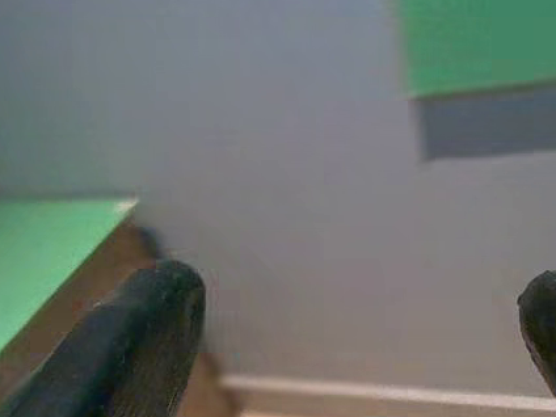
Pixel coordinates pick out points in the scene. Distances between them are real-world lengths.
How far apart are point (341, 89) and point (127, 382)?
19.80 inches

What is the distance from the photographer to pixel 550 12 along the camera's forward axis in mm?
428

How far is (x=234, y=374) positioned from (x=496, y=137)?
607mm

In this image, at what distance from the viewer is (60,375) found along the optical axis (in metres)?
0.06

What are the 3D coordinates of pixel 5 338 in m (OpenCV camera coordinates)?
(-0.274, 0.133, 0.553)

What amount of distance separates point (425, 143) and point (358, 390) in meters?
0.46

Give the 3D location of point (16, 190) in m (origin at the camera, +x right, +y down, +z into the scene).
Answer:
(-0.385, -0.024, 0.824)

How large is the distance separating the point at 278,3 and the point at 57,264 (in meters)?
0.39

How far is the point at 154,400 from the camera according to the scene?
77mm

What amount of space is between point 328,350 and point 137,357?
0.77 m

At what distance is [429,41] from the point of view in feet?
1.55

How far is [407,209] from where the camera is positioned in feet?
1.98

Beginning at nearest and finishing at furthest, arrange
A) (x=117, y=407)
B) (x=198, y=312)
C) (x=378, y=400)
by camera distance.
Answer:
(x=117, y=407) → (x=198, y=312) → (x=378, y=400)

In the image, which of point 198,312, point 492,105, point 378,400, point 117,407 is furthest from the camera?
point 378,400

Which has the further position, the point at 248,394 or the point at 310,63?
the point at 248,394

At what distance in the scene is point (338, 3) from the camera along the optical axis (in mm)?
495

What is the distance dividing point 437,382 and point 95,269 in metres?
0.52

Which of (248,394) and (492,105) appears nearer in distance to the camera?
(492,105)

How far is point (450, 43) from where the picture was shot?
0.47 m

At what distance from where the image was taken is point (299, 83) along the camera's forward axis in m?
0.56

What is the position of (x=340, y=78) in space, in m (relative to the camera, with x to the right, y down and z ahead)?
(0.063, -0.129, 0.537)

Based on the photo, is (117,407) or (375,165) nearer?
(117,407)

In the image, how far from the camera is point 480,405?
2.500 ft
